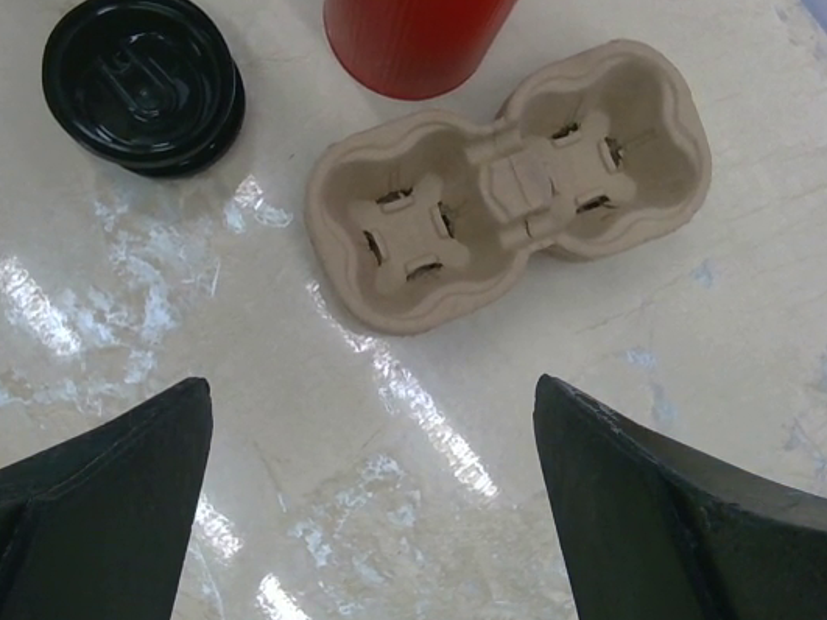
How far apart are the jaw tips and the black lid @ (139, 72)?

I'd put it at 0.256 meters.

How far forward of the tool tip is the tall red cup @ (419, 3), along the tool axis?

About 0.202 meters, forward only.

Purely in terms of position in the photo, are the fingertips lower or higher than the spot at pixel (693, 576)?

In the photo, the fingertips appear higher than the spot at pixel (693, 576).

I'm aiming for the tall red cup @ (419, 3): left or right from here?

Confirmed: right.

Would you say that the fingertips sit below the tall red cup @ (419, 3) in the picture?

Yes.

